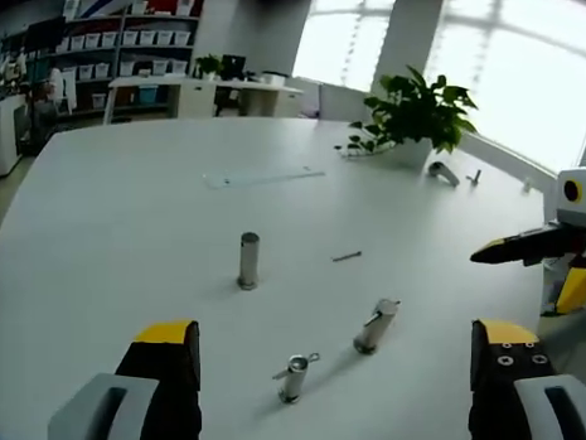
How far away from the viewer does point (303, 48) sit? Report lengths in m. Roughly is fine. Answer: Roughly 3.66 m from the viewpoint.
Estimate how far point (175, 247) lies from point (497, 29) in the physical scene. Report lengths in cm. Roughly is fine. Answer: Roughly 289 cm.
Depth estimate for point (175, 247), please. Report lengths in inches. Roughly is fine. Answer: Maybe 13 in.
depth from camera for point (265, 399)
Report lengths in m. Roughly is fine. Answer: The camera is 0.19 m from point (265, 399).
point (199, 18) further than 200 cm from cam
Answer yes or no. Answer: yes
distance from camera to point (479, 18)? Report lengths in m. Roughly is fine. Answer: Roughly 1.53 m from the viewpoint.
